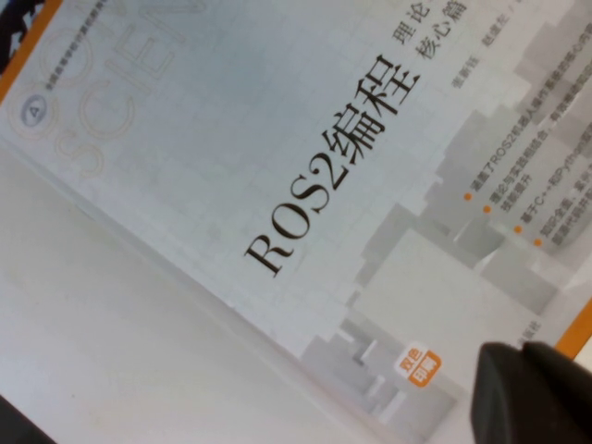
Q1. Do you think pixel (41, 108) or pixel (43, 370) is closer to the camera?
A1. Pixel (41, 108)

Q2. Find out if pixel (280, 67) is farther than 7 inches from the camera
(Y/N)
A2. Y

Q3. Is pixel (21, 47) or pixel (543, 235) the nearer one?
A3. Pixel (543, 235)

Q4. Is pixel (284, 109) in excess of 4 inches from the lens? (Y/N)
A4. Y

